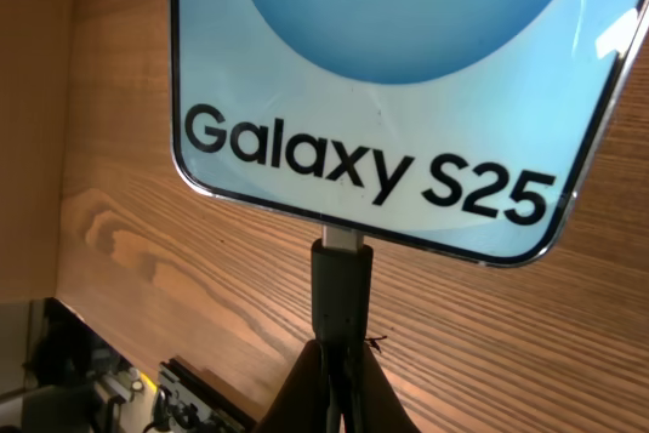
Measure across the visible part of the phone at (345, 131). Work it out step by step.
True size: about 6.9 cm
Opposite edges: (174, 131), (602, 131)
Apparent size = 602 - 174 = 428 px
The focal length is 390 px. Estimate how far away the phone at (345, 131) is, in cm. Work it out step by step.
Depth = focal length * true size / apparent size = 390 * 6.9 / 428 = 6.3 cm
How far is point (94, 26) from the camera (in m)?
0.640
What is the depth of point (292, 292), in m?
0.399
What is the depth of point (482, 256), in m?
0.065
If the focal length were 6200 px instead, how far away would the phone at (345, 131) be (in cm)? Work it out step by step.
Depth = focal length * true size / apparent size = 6200 * 6.9 / 428 = 100.0 cm
